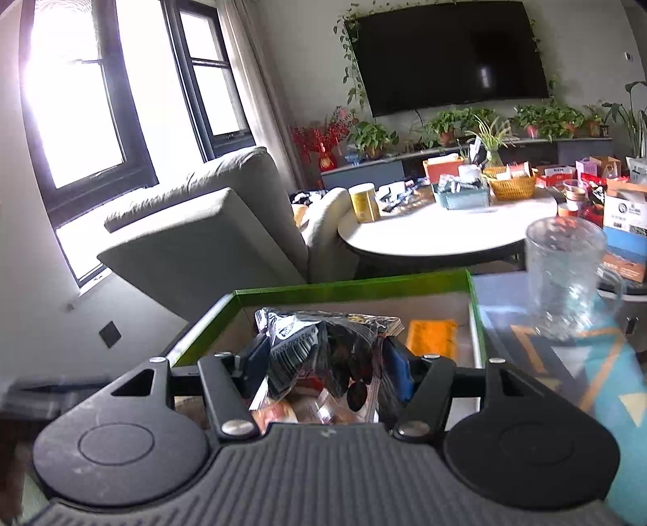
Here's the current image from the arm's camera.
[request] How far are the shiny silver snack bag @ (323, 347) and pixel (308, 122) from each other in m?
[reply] About 2.67m
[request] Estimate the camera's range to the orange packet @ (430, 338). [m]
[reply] About 0.24m
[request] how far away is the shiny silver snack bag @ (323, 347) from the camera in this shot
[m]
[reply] About 0.13m
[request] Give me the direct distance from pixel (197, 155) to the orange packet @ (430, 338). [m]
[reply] About 1.97m
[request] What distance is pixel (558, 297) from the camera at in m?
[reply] About 0.21m
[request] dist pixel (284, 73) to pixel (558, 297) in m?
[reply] About 2.75m
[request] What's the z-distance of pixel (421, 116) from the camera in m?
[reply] About 2.18m
